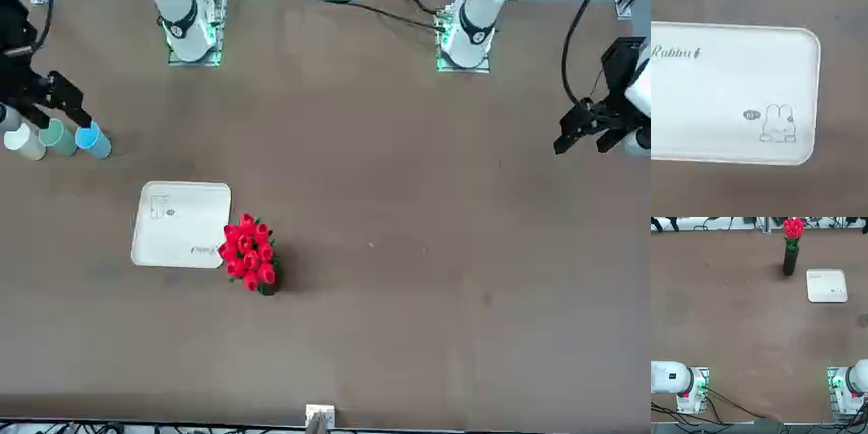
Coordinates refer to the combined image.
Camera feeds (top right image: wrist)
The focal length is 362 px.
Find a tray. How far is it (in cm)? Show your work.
Position in the image: (723, 90)
Edge pixels: (717, 162), (723, 24)
Apparent span = sqrt((723 - 717)**2 + (162 - 24)**2) = 138 px
Actual span ~ 22.6 cm
Distance = focal length * actual span / apparent span = 362 * 22.6 / 138 = 59.3 cm
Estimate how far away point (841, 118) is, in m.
0.597
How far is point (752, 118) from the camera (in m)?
0.594
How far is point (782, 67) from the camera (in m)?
0.577
